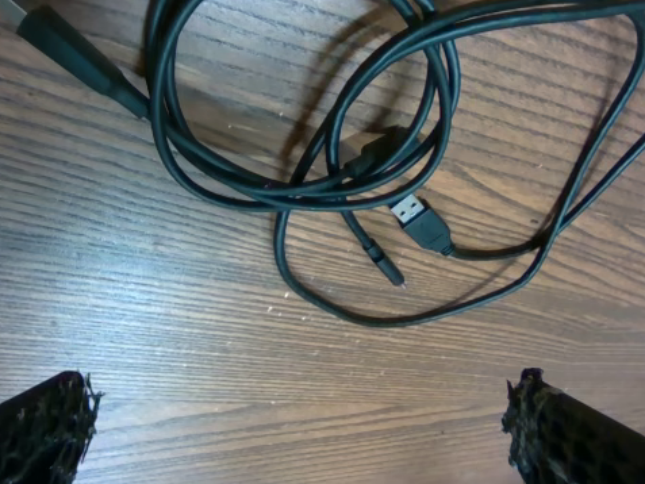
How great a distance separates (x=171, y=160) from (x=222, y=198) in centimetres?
2.3

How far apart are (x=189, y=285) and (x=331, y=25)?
11.8 centimetres

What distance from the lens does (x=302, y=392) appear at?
0.256 metres

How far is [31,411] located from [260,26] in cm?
12.5

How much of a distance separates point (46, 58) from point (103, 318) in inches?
4.12

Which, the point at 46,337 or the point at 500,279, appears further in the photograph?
the point at 500,279

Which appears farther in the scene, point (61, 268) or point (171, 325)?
point (171, 325)

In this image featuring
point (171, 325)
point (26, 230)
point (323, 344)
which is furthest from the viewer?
point (323, 344)

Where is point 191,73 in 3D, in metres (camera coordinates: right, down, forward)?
(-0.043, -0.055, 0.143)

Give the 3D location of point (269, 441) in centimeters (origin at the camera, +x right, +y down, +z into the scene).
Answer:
(-3.3, 12.5, 27.4)

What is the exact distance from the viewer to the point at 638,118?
222 millimetres

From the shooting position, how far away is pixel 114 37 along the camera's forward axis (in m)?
0.130

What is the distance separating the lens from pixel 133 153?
0.151 metres

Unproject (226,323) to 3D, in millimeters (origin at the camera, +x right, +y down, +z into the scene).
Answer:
(-46, 39, 208)

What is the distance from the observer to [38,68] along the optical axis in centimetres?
12.8

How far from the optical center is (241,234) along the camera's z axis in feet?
0.602

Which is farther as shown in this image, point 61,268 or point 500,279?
point 500,279

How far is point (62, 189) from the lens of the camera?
0.490 feet

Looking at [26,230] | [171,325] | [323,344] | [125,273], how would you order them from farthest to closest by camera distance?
[323,344], [171,325], [125,273], [26,230]

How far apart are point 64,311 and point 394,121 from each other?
0.156 m

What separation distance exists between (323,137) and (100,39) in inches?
3.00

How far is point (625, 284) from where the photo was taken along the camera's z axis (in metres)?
0.306

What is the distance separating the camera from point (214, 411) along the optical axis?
241mm
